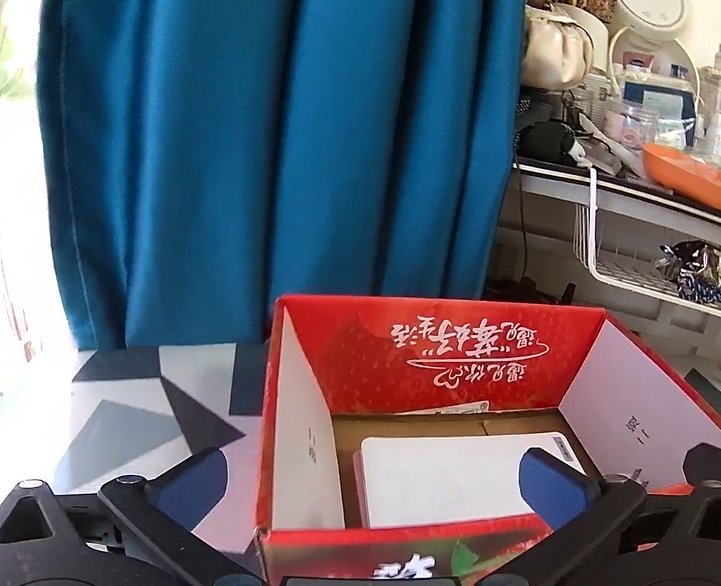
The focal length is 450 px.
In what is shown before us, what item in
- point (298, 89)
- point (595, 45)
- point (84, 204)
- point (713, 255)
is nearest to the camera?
point (298, 89)

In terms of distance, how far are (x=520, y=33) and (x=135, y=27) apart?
34.2 cm

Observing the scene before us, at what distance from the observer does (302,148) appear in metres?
0.38

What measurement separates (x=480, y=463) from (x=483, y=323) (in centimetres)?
11.9

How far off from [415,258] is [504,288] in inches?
17.18

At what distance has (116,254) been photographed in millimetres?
440

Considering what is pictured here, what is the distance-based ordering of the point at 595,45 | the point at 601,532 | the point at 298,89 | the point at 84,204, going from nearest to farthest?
the point at 601,532, the point at 298,89, the point at 84,204, the point at 595,45

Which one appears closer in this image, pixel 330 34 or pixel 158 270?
pixel 330 34

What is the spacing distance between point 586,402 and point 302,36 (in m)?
0.41

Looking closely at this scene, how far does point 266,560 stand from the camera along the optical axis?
157 millimetres

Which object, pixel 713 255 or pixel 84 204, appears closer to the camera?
pixel 84 204

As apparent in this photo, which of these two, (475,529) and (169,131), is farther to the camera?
(169,131)

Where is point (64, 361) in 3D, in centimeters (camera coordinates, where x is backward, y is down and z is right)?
(-45.6, 7.2, -35.5)

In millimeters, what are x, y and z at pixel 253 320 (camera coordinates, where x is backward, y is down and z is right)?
(-490, 29, -117)

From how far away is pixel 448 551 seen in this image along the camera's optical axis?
0.536 feet

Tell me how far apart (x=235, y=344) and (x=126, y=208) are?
0.20m

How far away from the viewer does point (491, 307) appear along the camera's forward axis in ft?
1.22

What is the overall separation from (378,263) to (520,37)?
0.28m

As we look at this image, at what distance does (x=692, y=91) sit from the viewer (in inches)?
22.10

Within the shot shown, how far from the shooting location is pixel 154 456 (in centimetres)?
34.1

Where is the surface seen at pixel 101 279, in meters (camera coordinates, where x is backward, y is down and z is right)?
(-0.442, -0.022, -0.284)

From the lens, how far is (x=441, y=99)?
1.262 feet

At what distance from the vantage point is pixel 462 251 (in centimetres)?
46.8
